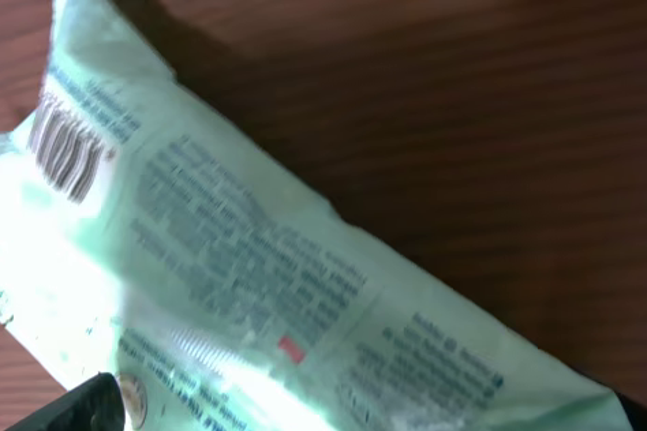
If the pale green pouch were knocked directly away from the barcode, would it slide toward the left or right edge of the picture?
right
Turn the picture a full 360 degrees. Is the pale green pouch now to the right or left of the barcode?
right
